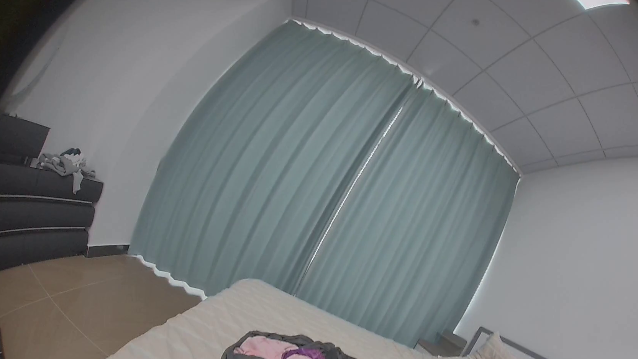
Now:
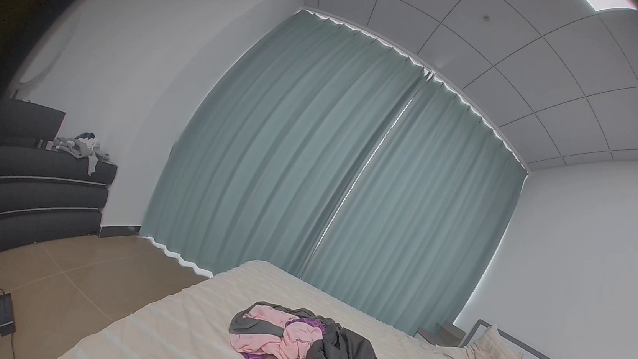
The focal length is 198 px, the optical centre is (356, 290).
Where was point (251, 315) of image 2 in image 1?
[242, 349]
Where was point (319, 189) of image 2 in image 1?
[311, 201]
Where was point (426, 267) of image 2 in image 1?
[424, 277]
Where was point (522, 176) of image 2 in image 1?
[514, 179]
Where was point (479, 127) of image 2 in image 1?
[470, 133]
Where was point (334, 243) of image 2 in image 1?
[329, 257]
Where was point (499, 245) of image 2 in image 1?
[496, 250]
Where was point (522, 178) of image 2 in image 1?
[515, 181]
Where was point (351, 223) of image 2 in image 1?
[346, 236]
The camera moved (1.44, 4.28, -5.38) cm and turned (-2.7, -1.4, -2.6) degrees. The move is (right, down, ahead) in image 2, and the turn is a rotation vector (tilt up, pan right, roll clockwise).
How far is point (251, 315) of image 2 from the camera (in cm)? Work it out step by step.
Match in image 1: (242, 349)
Lens distortion: too large to triangulate
Depth by eye ≈ 48.7 cm
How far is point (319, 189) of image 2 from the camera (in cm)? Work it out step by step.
Match in image 1: (311, 201)
Lens distortion: too large to triangulate
Depth by eye ≈ 146.6 cm
